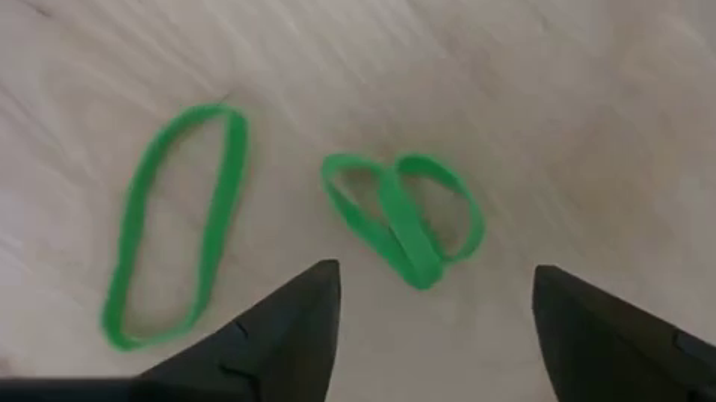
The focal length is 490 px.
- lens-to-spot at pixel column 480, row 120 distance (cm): 11.9
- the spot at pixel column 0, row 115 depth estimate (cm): 13.8
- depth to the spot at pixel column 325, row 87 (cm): 12.4
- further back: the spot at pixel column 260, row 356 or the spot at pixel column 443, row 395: spot at pixel column 443, row 395
